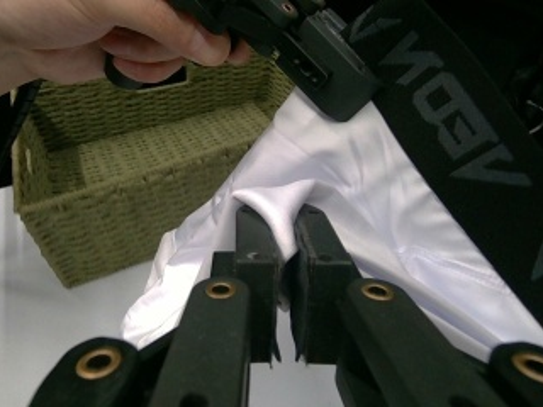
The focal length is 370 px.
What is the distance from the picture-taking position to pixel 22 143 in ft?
1.200

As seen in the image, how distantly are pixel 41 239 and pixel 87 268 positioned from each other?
2.41 inches

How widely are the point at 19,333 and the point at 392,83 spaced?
375 millimetres

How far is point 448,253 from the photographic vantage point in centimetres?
13.1

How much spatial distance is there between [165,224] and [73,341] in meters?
0.138

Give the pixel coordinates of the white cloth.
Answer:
(391, 221)

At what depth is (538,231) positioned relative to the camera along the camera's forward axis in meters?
0.132

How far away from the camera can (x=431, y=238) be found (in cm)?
13.5

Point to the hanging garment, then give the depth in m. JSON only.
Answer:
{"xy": [348, 168], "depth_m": 0.148}

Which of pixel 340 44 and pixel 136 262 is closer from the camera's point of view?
pixel 340 44

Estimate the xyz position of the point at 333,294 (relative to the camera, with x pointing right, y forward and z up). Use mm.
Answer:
(12, 76, -18)

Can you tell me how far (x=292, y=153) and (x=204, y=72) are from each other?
46.5 cm

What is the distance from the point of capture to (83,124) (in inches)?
20.27

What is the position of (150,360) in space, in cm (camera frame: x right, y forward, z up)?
(-2.0, 6.0, -2.6)

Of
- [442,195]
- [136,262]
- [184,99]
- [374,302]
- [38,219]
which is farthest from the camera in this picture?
[184,99]

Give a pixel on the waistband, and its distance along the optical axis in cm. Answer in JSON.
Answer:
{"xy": [457, 128], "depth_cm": 13.9}

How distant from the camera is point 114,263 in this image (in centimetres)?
37.1

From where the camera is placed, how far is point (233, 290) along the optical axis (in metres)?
0.069

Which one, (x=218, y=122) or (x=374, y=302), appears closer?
(x=374, y=302)

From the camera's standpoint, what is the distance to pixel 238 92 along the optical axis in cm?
62.3
